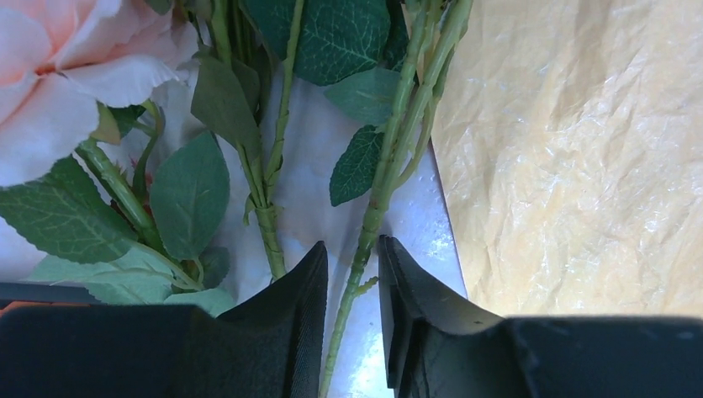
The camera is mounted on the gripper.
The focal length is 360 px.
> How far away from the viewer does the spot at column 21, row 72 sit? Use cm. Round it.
Around 7 cm
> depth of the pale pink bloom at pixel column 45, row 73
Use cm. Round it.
Around 7 cm
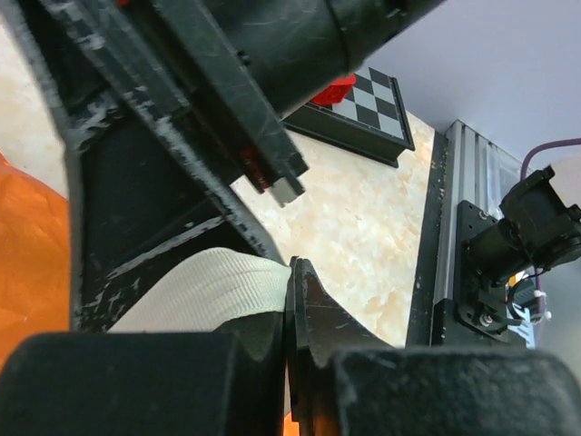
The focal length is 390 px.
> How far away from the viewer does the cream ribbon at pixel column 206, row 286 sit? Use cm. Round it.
Around 10 cm
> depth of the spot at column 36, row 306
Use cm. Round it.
Around 24 cm
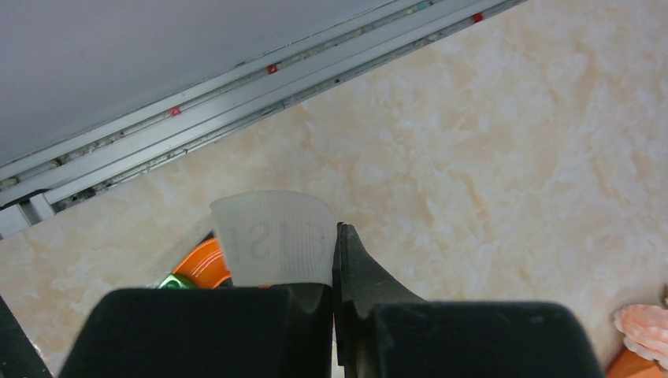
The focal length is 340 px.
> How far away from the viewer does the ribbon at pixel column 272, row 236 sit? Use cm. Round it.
Around 11 cm
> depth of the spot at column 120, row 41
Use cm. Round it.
Around 21 cm
